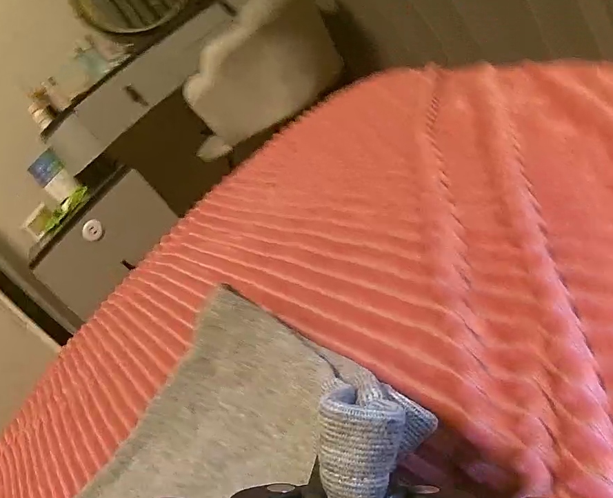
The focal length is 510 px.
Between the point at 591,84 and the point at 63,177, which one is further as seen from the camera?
the point at 63,177

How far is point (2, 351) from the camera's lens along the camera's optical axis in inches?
69.62

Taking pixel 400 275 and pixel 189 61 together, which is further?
pixel 189 61

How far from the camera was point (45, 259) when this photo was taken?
4.526 ft

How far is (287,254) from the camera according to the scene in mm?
345

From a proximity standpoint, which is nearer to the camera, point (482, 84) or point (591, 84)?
point (591, 84)

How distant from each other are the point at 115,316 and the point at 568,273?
411 mm

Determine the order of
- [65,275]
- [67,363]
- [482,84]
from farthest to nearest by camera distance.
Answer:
[65,275], [67,363], [482,84]

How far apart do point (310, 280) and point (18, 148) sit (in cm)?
175.4

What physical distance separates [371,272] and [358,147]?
6.71 inches

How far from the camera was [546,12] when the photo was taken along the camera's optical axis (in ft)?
3.436

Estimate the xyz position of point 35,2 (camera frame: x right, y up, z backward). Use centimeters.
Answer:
(-101.6, 97.5, -160.4)

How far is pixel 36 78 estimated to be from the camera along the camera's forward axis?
165.1 centimetres

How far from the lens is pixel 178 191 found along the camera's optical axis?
5.218ft

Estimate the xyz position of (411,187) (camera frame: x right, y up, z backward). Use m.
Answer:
(0.063, 0.039, -0.312)

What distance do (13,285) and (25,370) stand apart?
501mm

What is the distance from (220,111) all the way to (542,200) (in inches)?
50.86

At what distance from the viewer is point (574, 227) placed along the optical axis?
211 mm

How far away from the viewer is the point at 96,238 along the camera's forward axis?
56.92 inches

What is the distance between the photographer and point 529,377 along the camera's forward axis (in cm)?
17.1

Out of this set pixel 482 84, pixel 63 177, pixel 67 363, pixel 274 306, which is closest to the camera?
pixel 274 306

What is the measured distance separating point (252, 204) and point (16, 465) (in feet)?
1.065

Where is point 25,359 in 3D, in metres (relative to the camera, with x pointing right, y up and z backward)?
(-1.126, -0.383, -1.816)
